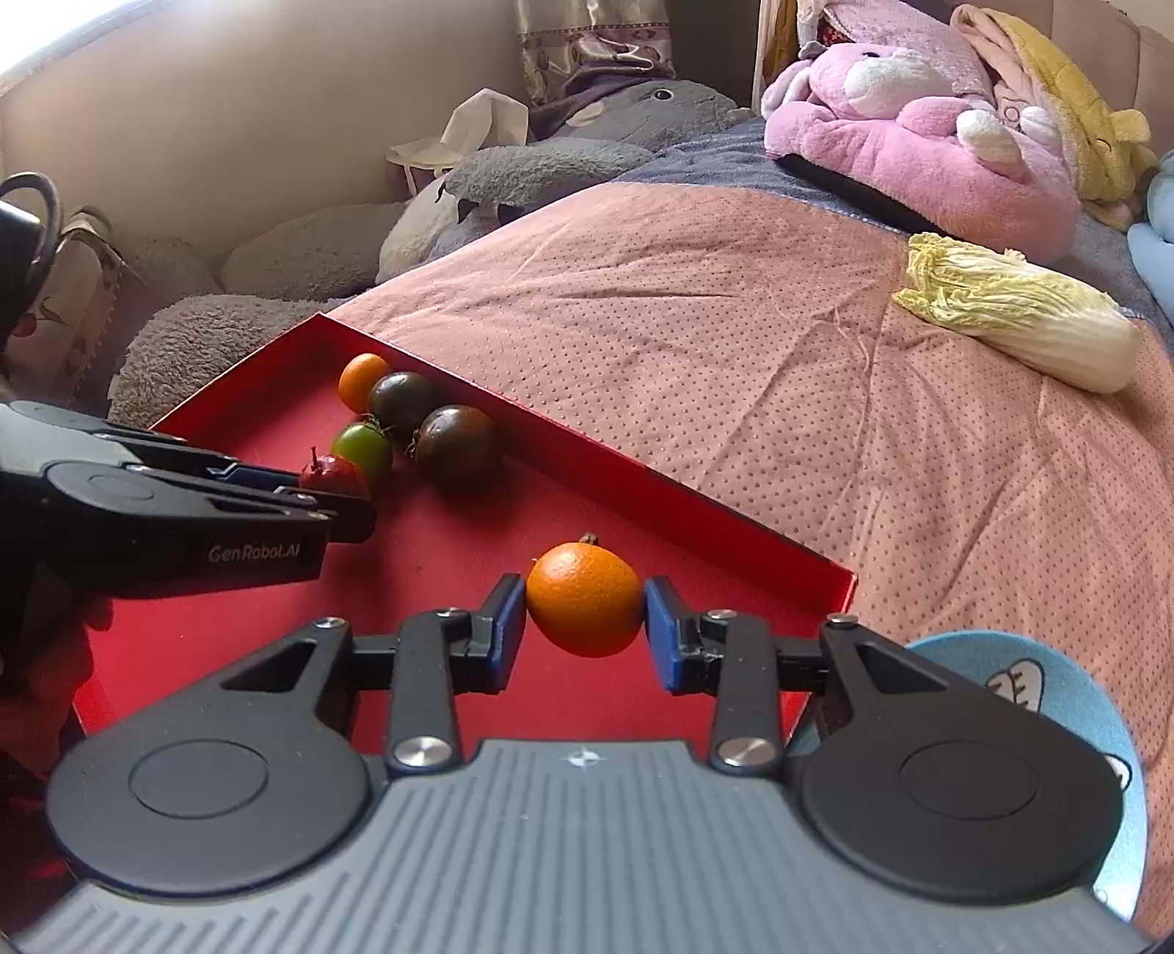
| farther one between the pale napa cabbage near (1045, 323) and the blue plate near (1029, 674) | The pale napa cabbage. |
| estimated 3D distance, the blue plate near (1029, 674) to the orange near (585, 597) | 19.8 cm. |
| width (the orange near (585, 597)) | 3.1 cm. |
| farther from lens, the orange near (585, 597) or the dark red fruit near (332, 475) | The dark red fruit. |
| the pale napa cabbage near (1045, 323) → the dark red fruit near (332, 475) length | 44.5 cm. |
